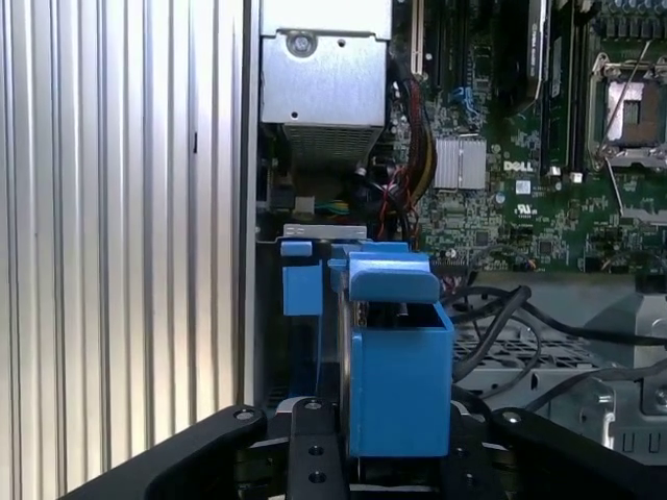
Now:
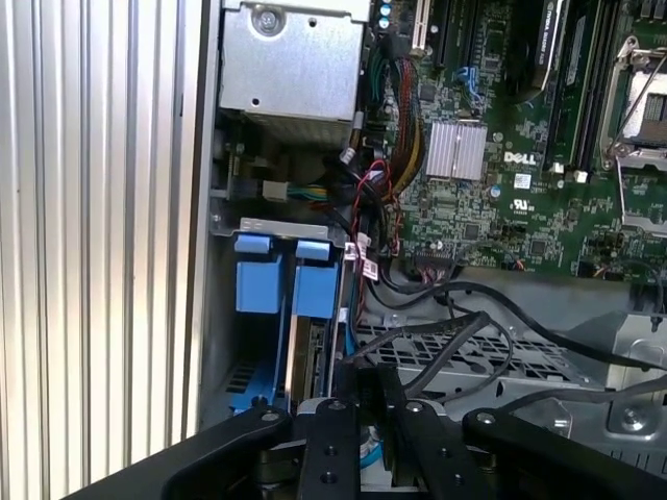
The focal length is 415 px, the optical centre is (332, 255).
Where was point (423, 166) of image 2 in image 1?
[433, 178]
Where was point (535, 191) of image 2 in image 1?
[535, 195]
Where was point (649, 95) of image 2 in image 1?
[625, 102]
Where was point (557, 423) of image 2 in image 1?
[601, 399]
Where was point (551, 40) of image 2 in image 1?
[539, 55]
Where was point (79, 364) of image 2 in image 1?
[100, 406]
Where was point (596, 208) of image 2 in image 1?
[593, 207]
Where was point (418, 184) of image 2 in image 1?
[427, 198]
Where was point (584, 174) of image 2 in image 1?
[579, 175]
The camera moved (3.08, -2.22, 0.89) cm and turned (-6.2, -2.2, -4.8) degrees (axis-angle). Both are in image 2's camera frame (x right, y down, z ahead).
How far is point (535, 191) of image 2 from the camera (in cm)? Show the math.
In image 1: (535, 195)
Lens distortion: small
With the camera's turn undone = (535, 195) rotated by (6.2, 2.2, 4.8) degrees = (566, 165)
Parallax in x = 566 - 535 = 31 px
Pixels from centre = 566 - 332 = 234 px
Depth = (focal length * move right - pixels from centre * move ahead) / parallax = (415 * 3.08 - 234 * 0.89) / 31 = (1278.2 - 208.26) / 31 = 1069.94 / 31 = 34.5 cm
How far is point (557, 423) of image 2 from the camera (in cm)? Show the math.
In image 1: (601, 399)
Lens distortion: small
With the camera's turn undone = (601, 399) rotated by (6.2, 2.2, 4.8) degrees = (603, 375)
Parallax in y = 375 - 423 = -48 px
Pixels from centre = 375 - 255 = 120 px
Depth = (focal length * move down - pixels from centre * move ahead) / parallax = (415 * (-2.22) - 120 * 0.89) / (-48) = (-921.3 - 106.8) / (-48) = -1028.1 / (-48) = 21.4 cm
